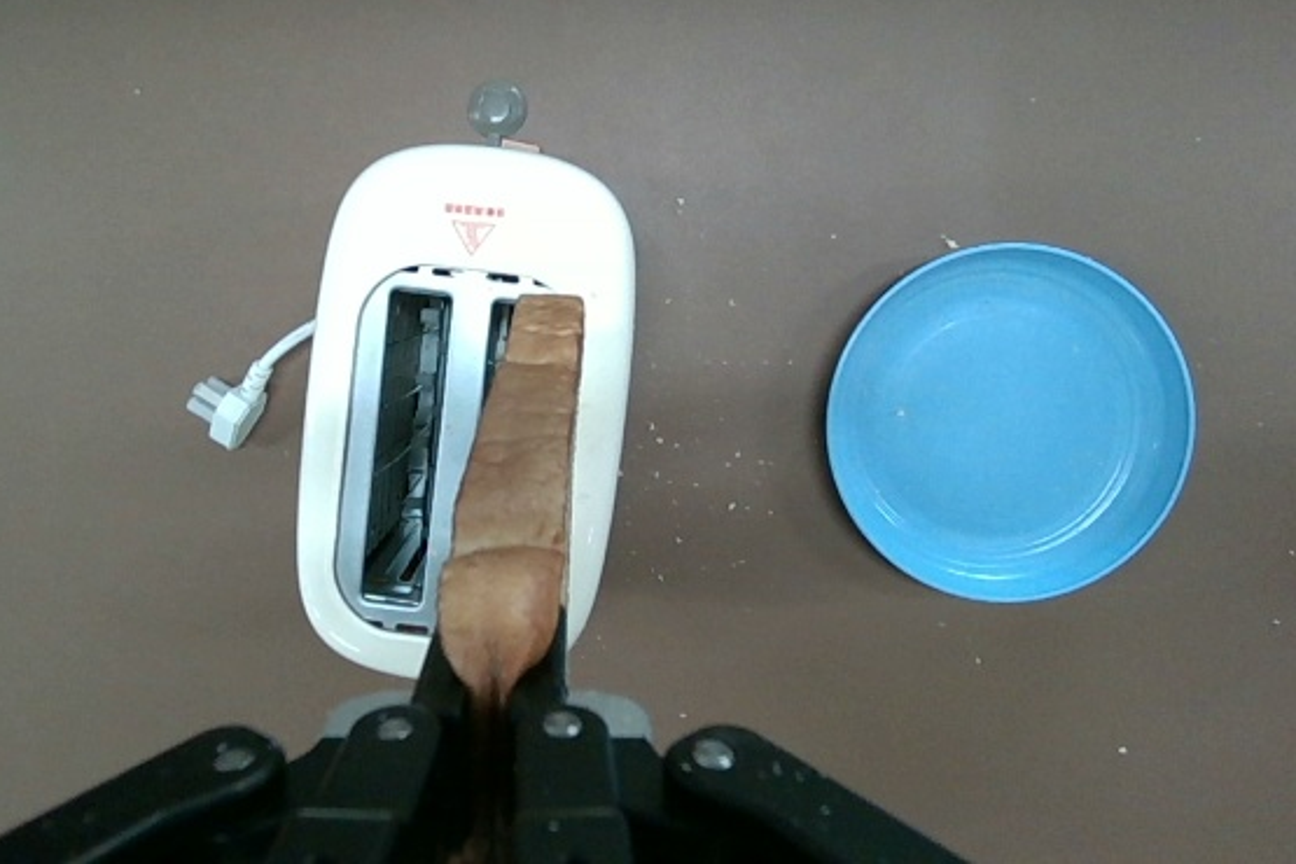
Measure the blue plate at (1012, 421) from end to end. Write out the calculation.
Physical size ≈ 19.7 cm
Endpoints: (849, 342), (1173, 503)
Apparent size = √((1173 - 849)² + (503 - 342)²) = 362 px
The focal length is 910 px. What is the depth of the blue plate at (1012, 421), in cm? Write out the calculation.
Depth = focal length · physical size / apparent size = 910 · 19.7 / 362 = 49.5 cm
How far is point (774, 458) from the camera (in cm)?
52.1
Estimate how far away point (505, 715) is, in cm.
12.8
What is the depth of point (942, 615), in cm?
52.2
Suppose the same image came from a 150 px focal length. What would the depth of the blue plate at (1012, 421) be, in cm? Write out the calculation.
Depth = focal length · physical size / apparent size = 150 · 19.7 / 362 = 8.2 cm
